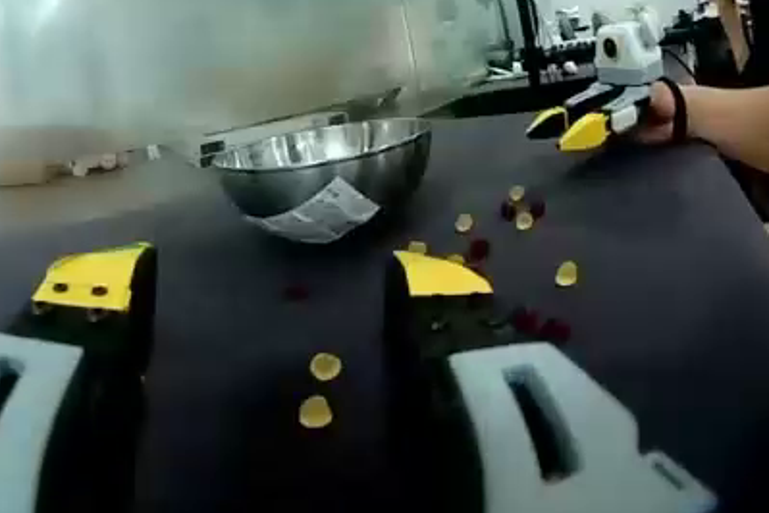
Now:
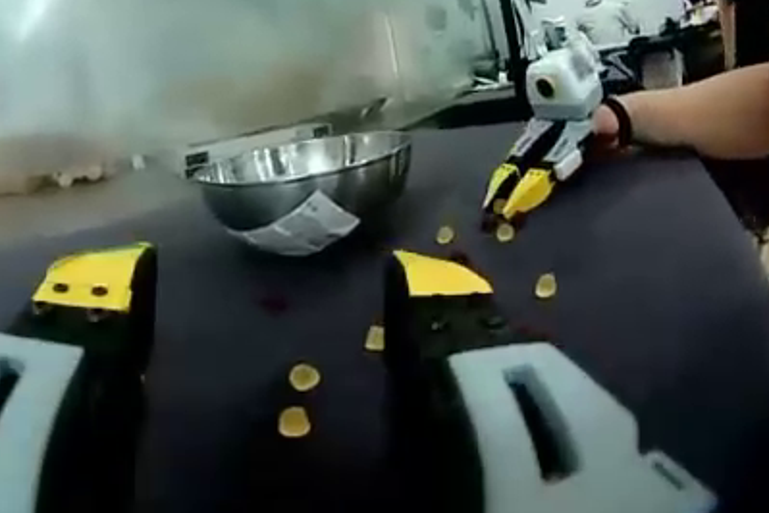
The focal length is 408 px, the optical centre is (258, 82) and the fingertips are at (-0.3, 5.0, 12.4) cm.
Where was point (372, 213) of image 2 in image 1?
[392, 200]
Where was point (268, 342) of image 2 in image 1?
[286, 332]
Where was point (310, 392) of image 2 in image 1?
[331, 382]
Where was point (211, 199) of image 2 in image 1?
[228, 186]
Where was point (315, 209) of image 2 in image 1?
[335, 195]
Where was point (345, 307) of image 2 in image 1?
[365, 295]
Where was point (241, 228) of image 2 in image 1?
[260, 215]
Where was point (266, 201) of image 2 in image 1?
[285, 187]
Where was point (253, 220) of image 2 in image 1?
[271, 207]
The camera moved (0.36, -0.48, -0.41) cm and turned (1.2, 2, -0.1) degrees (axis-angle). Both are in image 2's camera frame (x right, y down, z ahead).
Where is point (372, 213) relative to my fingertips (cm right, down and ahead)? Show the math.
Same point in image 1: (392, 200)
Lens distortion: small
Without the rotation = (392, 200) rotated by (-1.2, -2, 0.1) degrees = (377, 208)
Parallax in x = 377 - 372 = 5 px, too small to triangulate
Estimated depth ~ 30.7 cm
Right of the camera ~ 9.2 cm
Down from the camera ~ 10.5 cm
Offset = (right, down, depth) - fingertips = (9.2, 10.5, 30.7) - (-0.3, 5.0, 12.4) = (9.5, 5.5, 18.3) cm
Is that point where the fingertips would close? no
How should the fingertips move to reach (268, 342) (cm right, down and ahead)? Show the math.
Same point in image 1: (286, 332)
Lens distortion: too large to triangulate
Estimated depth ~ 22.0 cm
Right of the camera ~ 0.7 cm
Down from the camera ~ 16.4 cm
Offset = (right, down, depth) - fingertips = (0.7, 16.4, 22.0) - (-0.3, 5.0, 12.4) = (1.0, 11.4, 9.6) cm
Is that point where the fingertips would close? no
